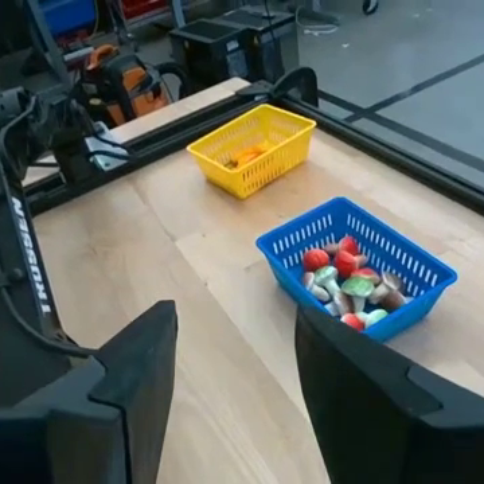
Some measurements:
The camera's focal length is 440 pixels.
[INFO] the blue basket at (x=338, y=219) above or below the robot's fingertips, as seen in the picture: above
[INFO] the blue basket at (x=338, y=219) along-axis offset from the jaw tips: 359 mm
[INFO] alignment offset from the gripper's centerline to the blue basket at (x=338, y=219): 141 mm to the right, then 87 mm down
